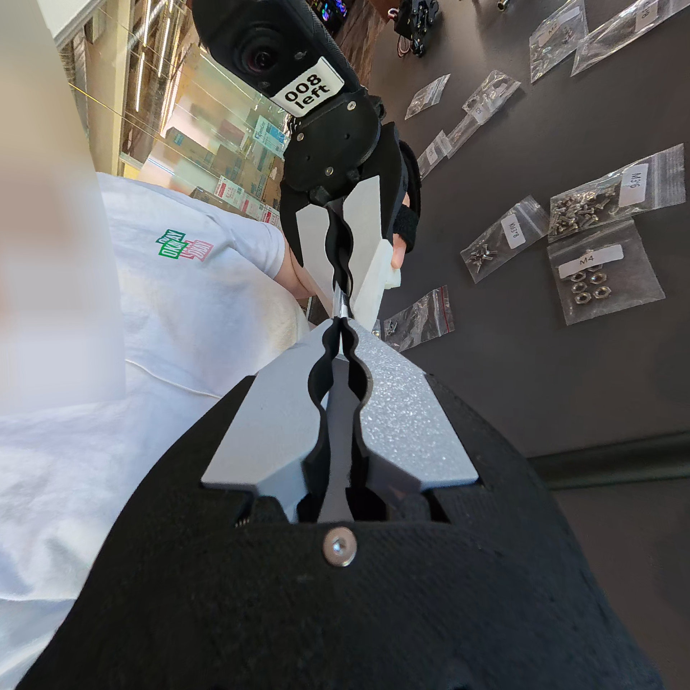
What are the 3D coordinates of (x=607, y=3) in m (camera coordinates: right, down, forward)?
(0.201, -0.261, 0.221)

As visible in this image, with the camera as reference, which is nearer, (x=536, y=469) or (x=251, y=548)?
(x=251, y=548)

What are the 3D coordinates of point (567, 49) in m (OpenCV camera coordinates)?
(0.181, -0.240, 0.236)

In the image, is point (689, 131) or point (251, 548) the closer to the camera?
point (251, 548)

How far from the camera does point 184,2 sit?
3500 millimetres

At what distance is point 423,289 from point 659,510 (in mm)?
204

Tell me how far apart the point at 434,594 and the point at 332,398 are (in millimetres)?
286

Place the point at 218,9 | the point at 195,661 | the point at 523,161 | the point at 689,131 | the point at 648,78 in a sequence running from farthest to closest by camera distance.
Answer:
the point at 523,161, the point at 648,78, the point at 689,131, the point at 218,9, the point at 195,661

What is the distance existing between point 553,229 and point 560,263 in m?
0.03

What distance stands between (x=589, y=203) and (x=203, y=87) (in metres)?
3.94

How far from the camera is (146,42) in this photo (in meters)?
3.53

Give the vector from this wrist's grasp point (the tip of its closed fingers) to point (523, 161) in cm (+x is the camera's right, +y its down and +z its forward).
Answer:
(14.5, -13.4, 8.0)

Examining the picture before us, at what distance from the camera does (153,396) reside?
0.24 meters

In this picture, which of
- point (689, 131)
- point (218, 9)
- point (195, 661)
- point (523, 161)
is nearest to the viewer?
point (195, 661)

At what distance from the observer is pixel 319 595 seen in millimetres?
45

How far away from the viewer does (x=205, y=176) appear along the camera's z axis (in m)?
2.64

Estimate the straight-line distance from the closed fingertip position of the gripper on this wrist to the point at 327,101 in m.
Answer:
0.15

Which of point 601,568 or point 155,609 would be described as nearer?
point 155,609

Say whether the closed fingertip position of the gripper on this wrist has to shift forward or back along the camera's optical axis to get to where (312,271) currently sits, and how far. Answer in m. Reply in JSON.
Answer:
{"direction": "forward", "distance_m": 0.033}

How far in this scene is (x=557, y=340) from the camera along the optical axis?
172 millimetres

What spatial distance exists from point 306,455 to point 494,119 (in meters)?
0.35

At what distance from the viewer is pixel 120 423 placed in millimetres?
224

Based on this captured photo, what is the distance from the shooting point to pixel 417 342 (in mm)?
256

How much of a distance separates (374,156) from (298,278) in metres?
0.26

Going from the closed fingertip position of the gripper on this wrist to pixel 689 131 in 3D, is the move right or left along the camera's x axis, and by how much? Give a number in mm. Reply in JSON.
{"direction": "right", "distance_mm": 188}

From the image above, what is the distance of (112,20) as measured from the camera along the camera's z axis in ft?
9.63

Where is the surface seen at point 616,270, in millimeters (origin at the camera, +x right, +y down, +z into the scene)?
(151, -41, 161)
